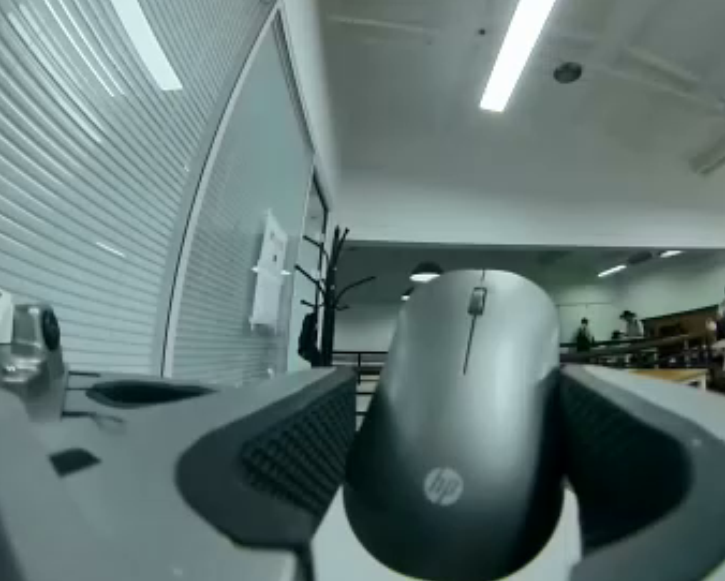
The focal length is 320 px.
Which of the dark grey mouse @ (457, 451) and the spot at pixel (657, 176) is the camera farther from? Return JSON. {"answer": "spot at pixel (657, 176)"}
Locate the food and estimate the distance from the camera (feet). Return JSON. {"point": null, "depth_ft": null}
